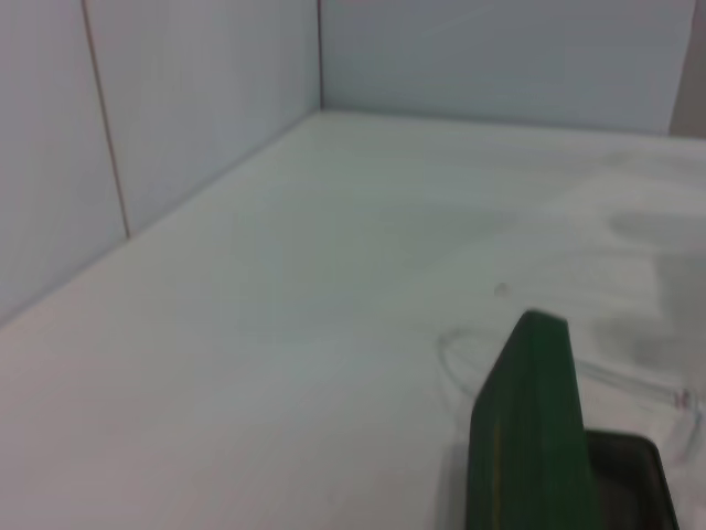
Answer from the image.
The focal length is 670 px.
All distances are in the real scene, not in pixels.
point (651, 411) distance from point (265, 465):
19.0 cm
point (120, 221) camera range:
49.4 cm
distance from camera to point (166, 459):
30.9 cm
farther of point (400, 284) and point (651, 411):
Point (400, 284)
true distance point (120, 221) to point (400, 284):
21.1 cm
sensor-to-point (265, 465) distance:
30.5 cm
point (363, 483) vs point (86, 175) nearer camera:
Point (363, 483)
